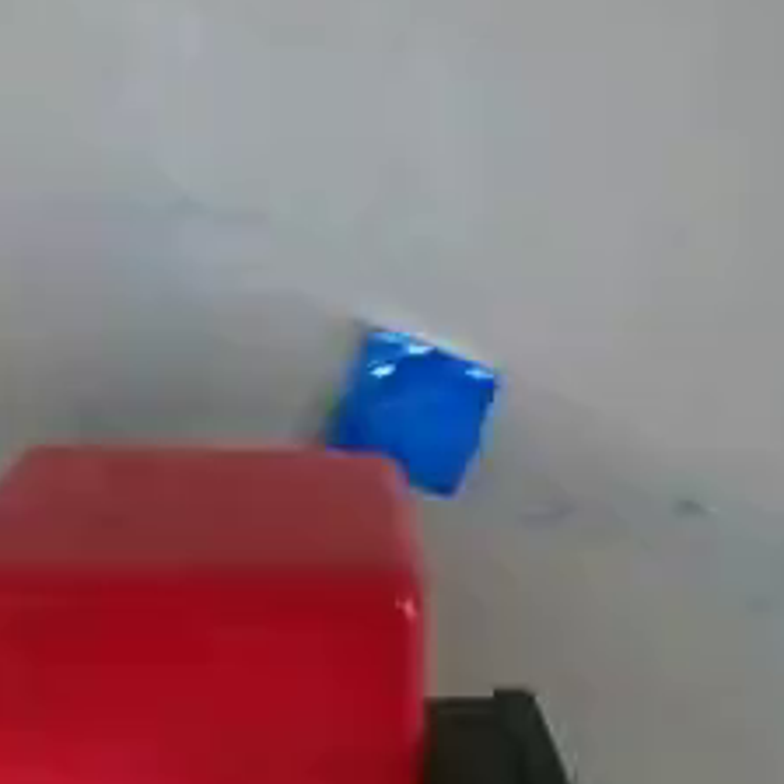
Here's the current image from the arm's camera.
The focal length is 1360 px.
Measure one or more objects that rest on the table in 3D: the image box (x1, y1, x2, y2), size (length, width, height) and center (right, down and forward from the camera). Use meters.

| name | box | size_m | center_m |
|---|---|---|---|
| blue cube | [326, 329, 500, 497] | [0.031, 0.031, 0.036] | [0.004, 0.003, 0.325] |

